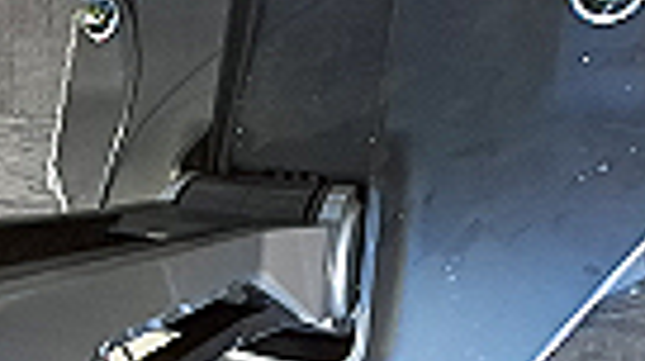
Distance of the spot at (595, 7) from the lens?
about 35.5 centimetres

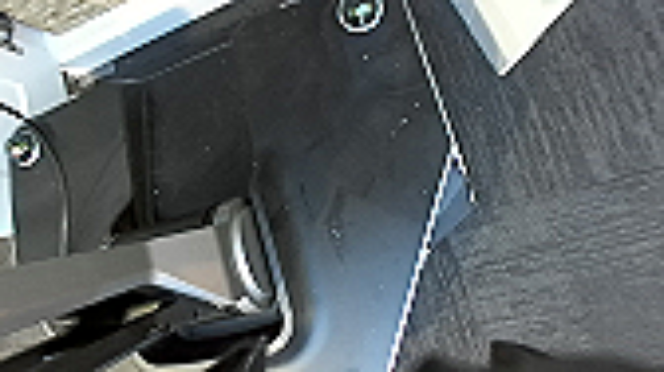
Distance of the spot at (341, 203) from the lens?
about 40.7 centimetres

